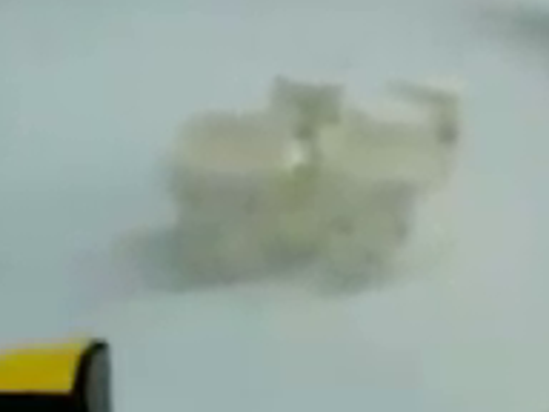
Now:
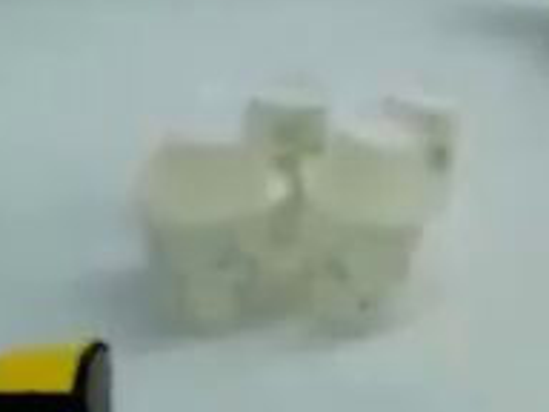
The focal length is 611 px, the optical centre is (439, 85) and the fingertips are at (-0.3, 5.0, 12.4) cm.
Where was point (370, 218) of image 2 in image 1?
[380, 184]
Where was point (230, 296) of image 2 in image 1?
[252, 246]
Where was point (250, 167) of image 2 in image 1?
[274, 135]
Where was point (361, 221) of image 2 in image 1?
[372, 186]
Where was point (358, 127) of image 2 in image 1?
[372, 105]
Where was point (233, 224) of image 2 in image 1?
[255, 179]
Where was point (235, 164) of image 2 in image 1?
[261, 132]
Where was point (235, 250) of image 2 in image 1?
[257, 203]
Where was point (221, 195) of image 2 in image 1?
[247, 156]
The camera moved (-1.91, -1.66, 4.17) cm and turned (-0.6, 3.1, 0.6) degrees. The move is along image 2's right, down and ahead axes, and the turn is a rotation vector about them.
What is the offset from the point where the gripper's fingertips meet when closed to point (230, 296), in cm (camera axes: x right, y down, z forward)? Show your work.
In image 1: (252, 246)
Lens distortion: too large to triangulate
Estimated depth ≈ 28.9 cm
Right of the camera ≈ -10.8 cm
Down from the camera ≈ 10.9 cm
From the fingertips = (right, down, depth) − fingertips = (-10.8, 10.9, 28.9) − (-0.3, 5.0, 12.4) = (-10.5, 5.9, 16.5) cm
Between the fingers? no
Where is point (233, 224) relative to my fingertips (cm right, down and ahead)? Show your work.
In image 1: (255, 179)
Lens distortion: too large to triangulate
Estimated depth ≈ 26.7 cm
Right of the camera ≈ -9.6 cm
Down from the camera ≈ 6.4 cm
From the fingertips = (right, down, depth) − fingertips = (-9.6, 6.4, 26.7) − (-0.3, 5.0, 12.4) = (-9.3, 1.4, 14.3) cm
Between the fingers? no
